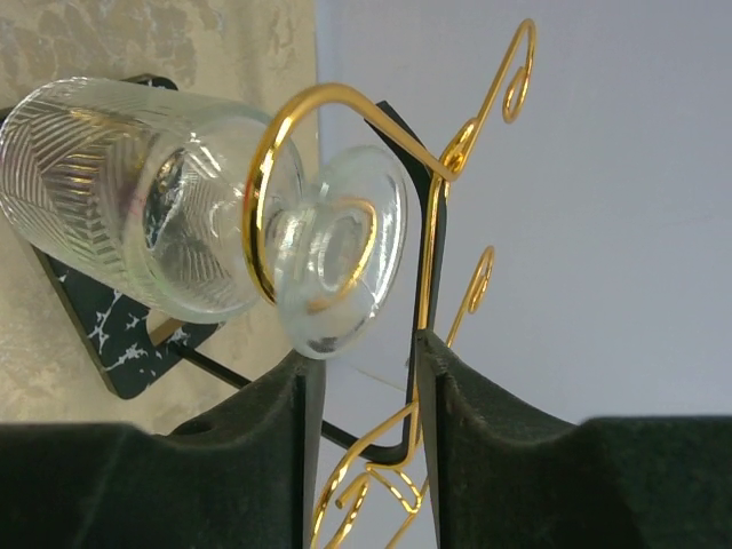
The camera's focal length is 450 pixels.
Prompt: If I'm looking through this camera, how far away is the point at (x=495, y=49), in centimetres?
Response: 44.9 centimetres

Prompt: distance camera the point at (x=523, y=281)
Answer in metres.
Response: 0.576 metres

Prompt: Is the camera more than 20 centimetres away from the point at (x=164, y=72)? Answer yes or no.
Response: yes

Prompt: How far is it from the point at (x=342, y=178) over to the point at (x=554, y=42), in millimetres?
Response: 409 millimetres

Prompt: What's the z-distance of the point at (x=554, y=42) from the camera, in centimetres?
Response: 42.2 centimetres

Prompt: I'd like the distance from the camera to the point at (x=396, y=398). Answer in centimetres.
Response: 80.4 centimetres

